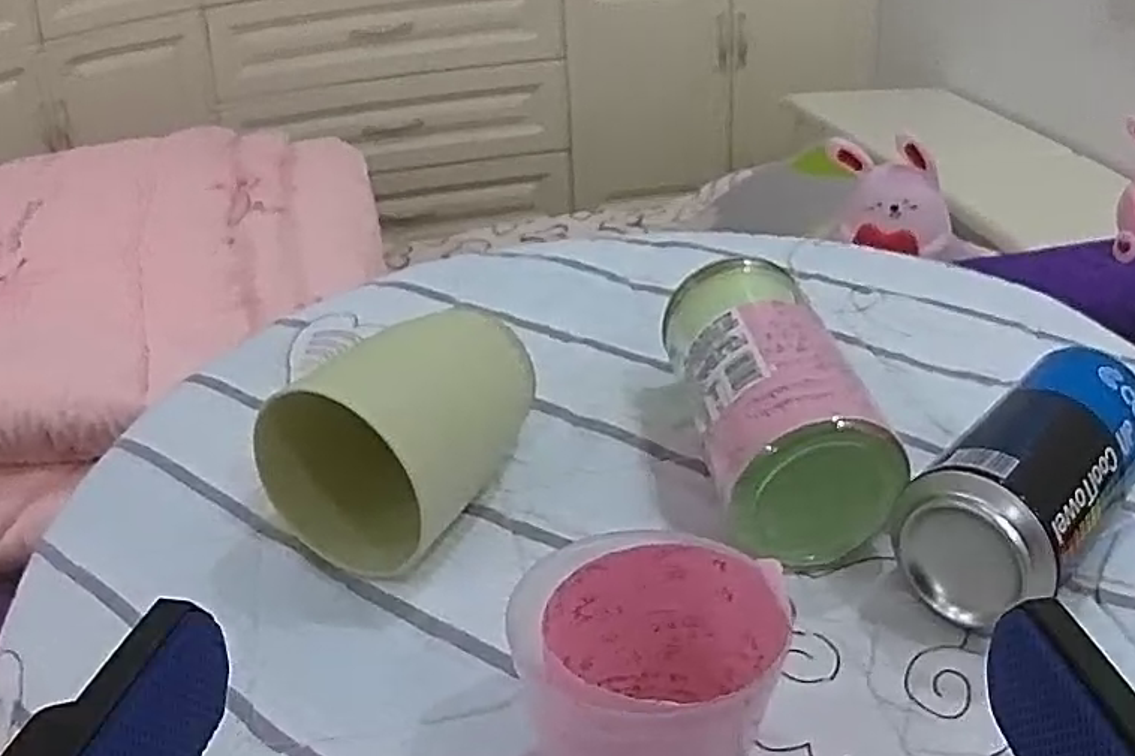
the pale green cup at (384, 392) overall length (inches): 4.6
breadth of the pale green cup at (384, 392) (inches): 2.8
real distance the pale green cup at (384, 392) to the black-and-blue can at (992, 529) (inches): 8.1
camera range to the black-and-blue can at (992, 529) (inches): 10.4
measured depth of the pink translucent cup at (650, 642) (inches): 9.6
